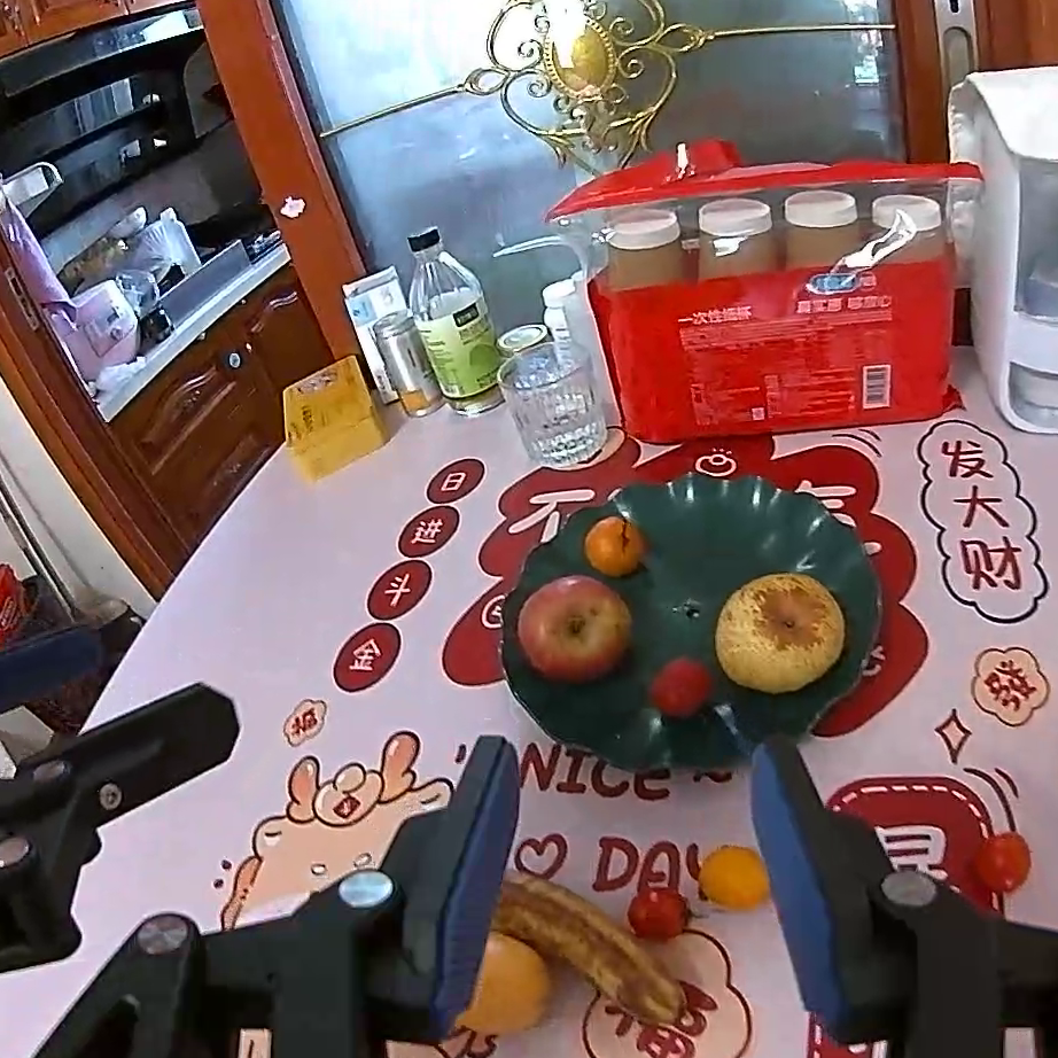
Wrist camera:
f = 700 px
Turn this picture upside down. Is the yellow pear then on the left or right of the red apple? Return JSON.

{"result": "left"}

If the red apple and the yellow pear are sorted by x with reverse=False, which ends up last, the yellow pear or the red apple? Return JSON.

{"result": "the yellow pear"}

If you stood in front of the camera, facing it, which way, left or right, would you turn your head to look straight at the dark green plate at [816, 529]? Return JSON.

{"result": "left"}

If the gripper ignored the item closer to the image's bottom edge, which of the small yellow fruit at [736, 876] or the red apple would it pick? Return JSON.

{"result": "the red apple"}

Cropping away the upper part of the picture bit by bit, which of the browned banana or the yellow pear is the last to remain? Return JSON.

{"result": "the browned banana"}

